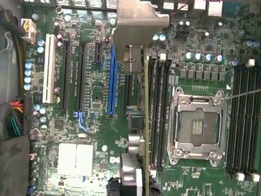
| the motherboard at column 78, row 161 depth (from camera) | 315 millimeters |
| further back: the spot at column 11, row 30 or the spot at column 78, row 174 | The spot at column 78, row 174 |
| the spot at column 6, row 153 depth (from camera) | 233 millimeters |
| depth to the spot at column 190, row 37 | 332 millimeters |
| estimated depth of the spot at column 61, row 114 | 319 millimeters |
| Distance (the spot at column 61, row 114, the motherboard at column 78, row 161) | 66 millimeters |
